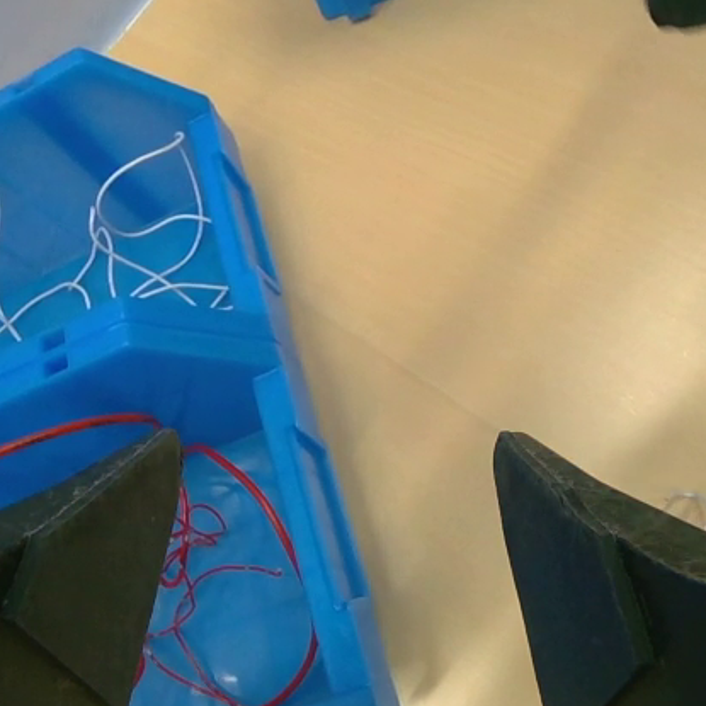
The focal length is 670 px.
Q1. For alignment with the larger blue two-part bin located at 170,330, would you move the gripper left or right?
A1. Left.

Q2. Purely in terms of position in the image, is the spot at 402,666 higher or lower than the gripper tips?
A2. Lower.

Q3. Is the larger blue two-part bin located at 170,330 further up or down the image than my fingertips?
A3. Up.

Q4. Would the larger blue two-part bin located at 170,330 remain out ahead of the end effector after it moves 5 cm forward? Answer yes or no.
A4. Yes.

